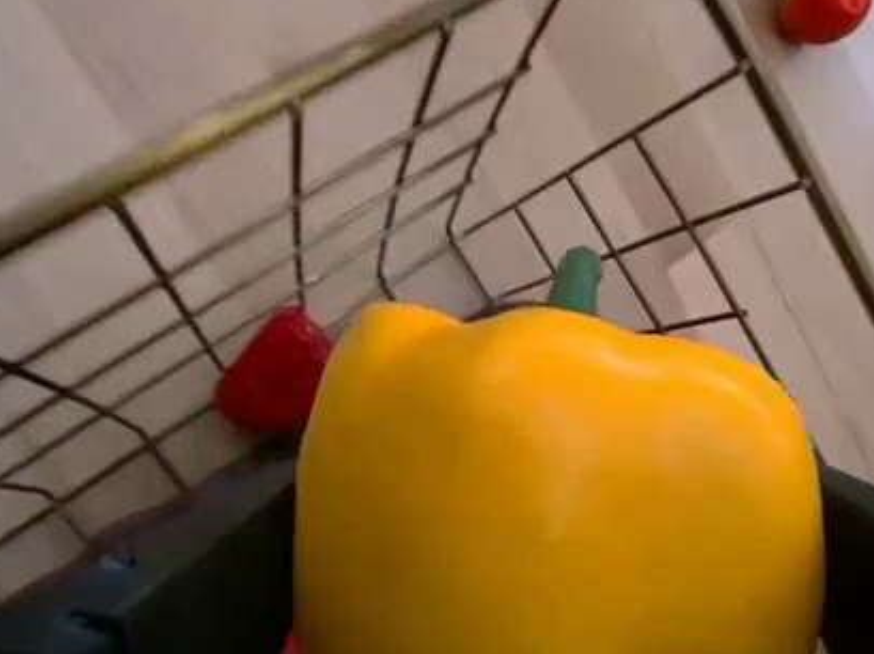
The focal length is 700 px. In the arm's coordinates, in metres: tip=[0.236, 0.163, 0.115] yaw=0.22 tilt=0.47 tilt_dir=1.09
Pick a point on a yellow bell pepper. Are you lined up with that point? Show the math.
Yellow bell pepper: at (556, 533)
Where the gripper would land: (563, 489)
Offset right in the picture ≈ -0.015 m
Offset up in the picture ≈ 0.002 m
Picture right, in the arm's axes = (cos(yaw), sin(yaw)) = (cos(0.22), sin(0.22)) = (0.976, 0.218)
Picture up, in the arm's axes = (-sin(yaw), cos(yaw)) = (-0.218, 0.976)
Move = offset right * picture right + offset up * picture up = -0.015 * (0.976, 0.218) + 0.002 * (-0.218, 0.976) = (-0.015, -0.001) m
Target = tip + move = (0.236, 0.163) + (-0.015, -0.001) = (0.221, 0.162) m
Distance to move = sqrt((-0.015)^2 + (-0.001)^2) = 0.015 m
Lined up (within 0.02 m)? 0.015 < 0.02, so yes
